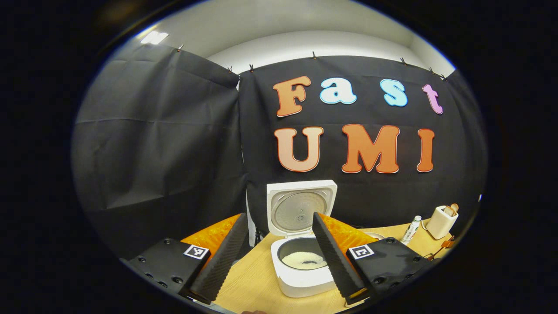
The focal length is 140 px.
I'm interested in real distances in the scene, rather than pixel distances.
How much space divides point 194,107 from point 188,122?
4.64 inches

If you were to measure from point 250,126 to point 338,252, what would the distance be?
1003 mm

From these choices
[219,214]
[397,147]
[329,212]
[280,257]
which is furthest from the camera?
[219,214]

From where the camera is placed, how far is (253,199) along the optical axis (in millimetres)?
1035

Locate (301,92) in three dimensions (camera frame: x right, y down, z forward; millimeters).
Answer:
(150, -488, 811)

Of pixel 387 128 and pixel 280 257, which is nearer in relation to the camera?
pixel 280 257

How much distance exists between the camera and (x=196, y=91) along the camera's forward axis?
641mm

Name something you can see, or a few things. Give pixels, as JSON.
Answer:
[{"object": "desk", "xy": [253, 279]}, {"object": "rice cooker", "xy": [301, 272]}]

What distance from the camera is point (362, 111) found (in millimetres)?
672

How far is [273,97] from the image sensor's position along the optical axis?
0.90 meters

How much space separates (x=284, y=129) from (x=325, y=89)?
0.41 m

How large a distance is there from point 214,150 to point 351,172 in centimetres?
83.4

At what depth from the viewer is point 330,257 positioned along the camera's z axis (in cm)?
7.5

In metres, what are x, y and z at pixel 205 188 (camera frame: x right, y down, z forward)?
(-0.429, 0.200, 0.716)

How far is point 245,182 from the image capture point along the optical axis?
40.71 inches

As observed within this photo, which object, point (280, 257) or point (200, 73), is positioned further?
point (200, 73)

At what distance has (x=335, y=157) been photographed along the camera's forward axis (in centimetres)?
76.5

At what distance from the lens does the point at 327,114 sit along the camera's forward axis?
76.3 centimetres
